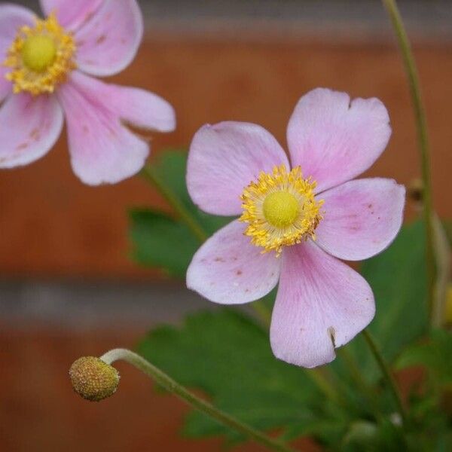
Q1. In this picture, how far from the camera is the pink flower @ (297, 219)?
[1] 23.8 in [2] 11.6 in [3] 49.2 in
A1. 2

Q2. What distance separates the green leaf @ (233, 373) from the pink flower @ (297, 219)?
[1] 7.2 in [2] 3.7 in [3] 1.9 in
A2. 2

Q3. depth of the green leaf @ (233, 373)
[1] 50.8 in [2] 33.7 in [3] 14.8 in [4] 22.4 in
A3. 3

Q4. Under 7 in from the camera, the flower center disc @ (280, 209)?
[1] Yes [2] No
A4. 2

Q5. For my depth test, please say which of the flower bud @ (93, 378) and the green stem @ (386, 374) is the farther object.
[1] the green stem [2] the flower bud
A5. 1

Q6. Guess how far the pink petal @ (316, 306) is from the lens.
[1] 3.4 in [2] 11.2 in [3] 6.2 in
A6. 2

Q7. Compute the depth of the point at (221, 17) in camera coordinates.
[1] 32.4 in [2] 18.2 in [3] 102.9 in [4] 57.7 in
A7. 2

